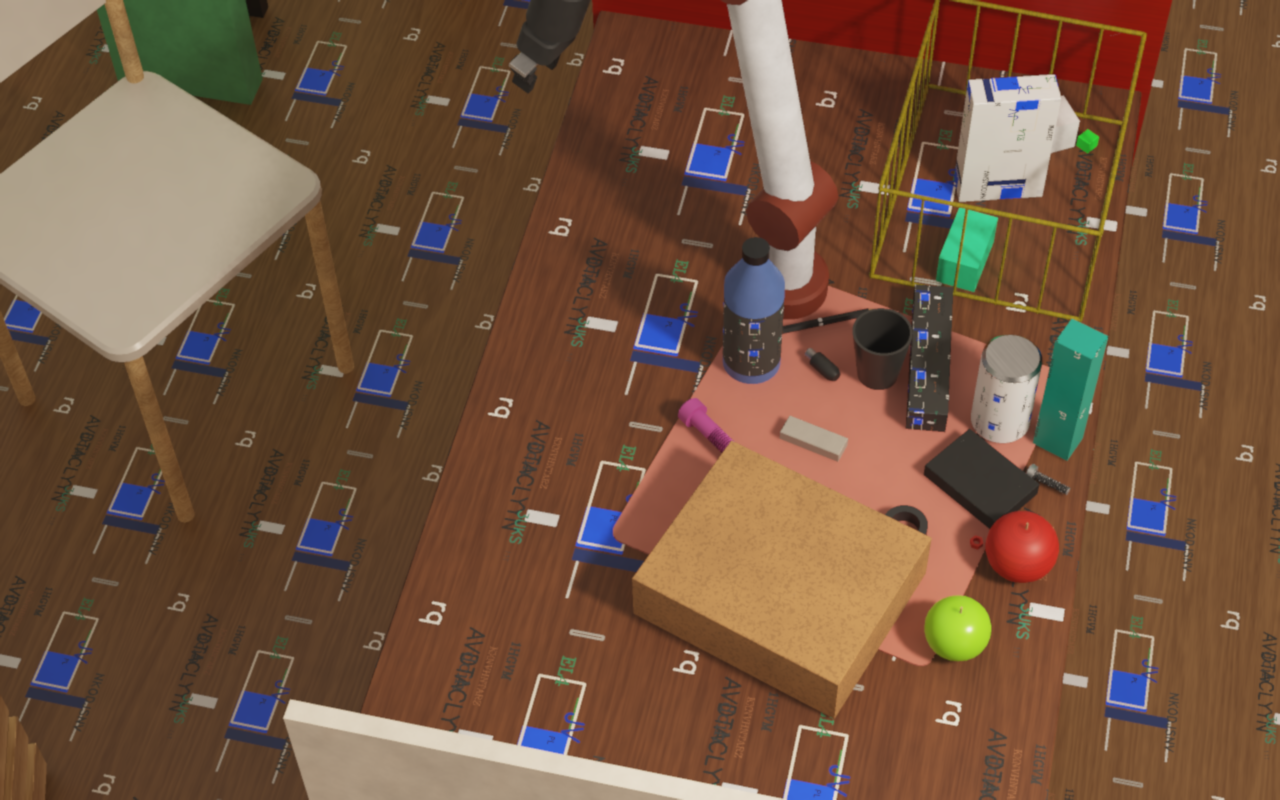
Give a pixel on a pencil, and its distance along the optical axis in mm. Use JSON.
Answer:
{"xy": [823, 321], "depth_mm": 2556}

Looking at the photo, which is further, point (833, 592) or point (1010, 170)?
point (1010, 170)

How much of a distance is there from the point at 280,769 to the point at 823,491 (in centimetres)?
127.8

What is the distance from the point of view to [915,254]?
8.369ft

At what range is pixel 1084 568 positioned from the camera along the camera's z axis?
136.35 inches

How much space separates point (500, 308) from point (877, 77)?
0.60 m

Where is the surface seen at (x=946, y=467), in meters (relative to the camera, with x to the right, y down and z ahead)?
(0.338, 0.074, 2.417)

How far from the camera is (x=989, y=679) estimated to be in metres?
2.29

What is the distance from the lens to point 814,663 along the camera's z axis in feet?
7.27

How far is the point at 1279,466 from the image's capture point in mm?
3571

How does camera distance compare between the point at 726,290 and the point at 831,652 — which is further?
the point at 726,290

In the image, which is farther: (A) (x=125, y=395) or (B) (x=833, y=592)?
(A) (x=125, y=395)

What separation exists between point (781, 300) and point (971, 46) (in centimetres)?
50.9

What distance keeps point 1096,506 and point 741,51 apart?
58.55 inches

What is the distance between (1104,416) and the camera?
363.6 centimetres

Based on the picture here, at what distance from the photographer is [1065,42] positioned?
274.3cm

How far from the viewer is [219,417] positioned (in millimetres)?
3668

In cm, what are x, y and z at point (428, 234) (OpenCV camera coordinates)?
(-37.6, -29.4, 389.6)
